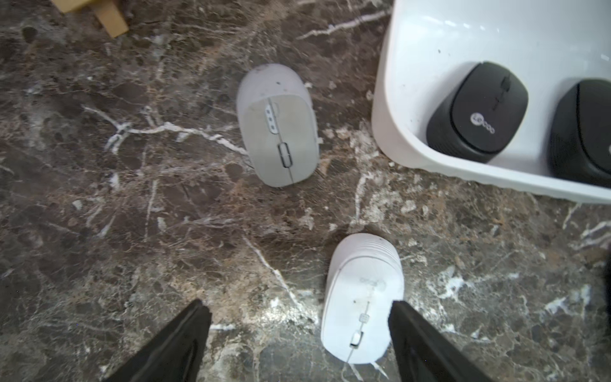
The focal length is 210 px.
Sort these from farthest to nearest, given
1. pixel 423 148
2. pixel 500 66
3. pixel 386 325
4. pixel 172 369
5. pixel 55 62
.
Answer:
pixel 55 62 > pixel 500 66 > pixel 386 325 > pixel 423 148 > pixel 172 369

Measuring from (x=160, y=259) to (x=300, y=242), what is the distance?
127 mm

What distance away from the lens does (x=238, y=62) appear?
210 millimetres

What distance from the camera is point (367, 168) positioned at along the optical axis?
0.654 feet

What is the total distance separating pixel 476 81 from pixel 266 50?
0.624ft

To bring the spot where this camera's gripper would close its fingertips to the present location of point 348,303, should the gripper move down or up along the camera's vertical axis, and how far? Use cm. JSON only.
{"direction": "down", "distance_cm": 2.9}

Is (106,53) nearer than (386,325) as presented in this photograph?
No

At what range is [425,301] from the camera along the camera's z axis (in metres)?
0.189

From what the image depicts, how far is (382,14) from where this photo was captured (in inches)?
8.37

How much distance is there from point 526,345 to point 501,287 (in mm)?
49

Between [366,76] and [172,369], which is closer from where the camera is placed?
[172,369]

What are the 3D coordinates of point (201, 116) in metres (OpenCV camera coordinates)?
(-0.093, -0.066, 0.205)

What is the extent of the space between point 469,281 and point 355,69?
0.691 feet

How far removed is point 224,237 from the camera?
0.195m

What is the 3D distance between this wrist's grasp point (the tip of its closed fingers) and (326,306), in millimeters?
84

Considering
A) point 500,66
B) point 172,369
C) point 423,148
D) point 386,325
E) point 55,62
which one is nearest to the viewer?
point 172,369

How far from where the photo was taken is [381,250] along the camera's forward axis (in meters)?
0.167

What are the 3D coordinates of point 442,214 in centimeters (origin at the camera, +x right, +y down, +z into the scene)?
(13.2, 2.0, 19.5)

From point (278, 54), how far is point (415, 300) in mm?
249

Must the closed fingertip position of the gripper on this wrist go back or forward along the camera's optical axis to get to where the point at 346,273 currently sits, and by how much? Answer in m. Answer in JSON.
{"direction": "forward", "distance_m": 0.069}

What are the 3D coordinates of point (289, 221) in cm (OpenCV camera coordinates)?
(-0.8, 2.7, 19.6)

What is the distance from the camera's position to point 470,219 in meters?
0.194

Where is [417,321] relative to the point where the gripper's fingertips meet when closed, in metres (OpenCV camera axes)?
(0.045, -0.004, -0.014)

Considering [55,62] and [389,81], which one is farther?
[55,62]

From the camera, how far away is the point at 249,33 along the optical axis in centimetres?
21.2

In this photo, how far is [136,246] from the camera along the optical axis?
0.195 meters

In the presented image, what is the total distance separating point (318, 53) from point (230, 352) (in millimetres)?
270
